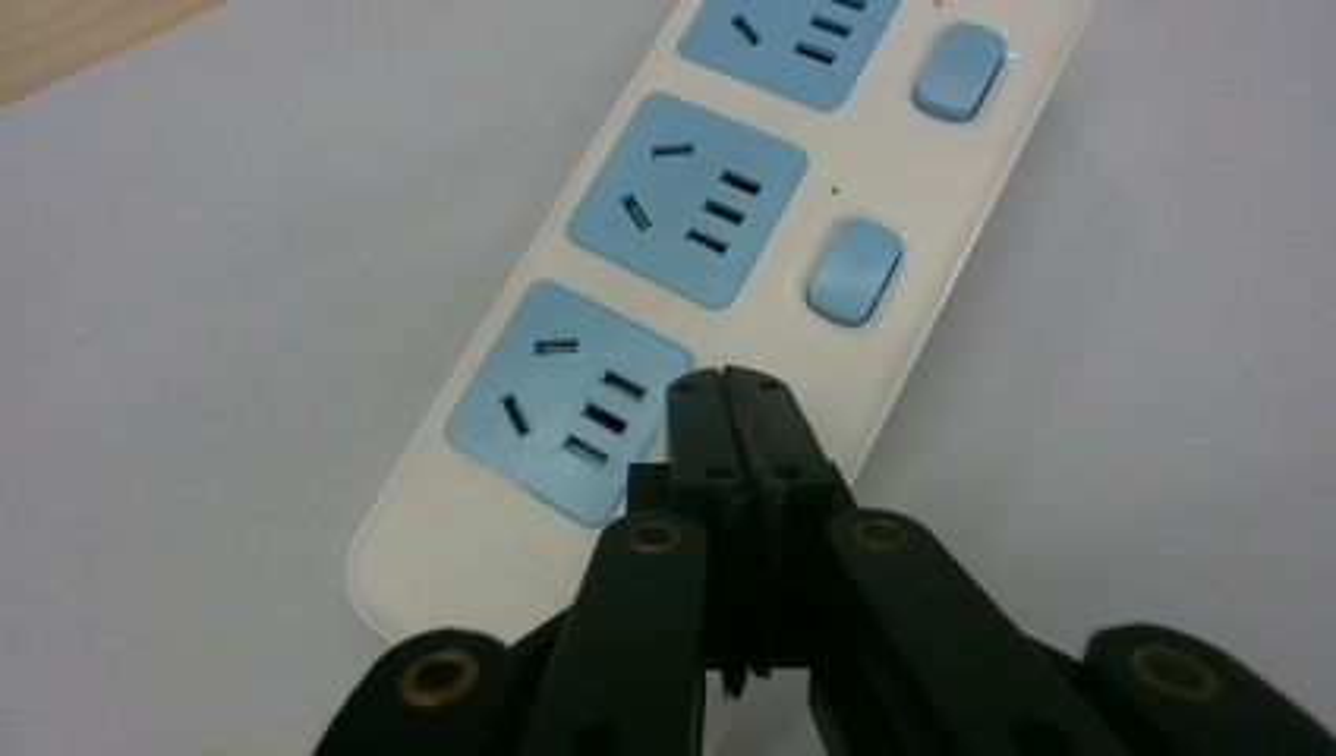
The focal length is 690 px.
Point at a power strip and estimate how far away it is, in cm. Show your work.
Pixel: (754, 244)
Opposite edges: (556, 208), (888, 409)
Span in pixels = sqrt((888 - 556)**2 + (409 - 208)**2) = 388 px
Actual span ~ 6.9 cm
Distance from the camera = focal length * actual span / span in pixels = 690 * 6.9 / 388 = 12.3 cm
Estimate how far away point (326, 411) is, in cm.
15.7
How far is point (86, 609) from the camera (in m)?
0.154
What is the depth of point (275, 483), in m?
0.155
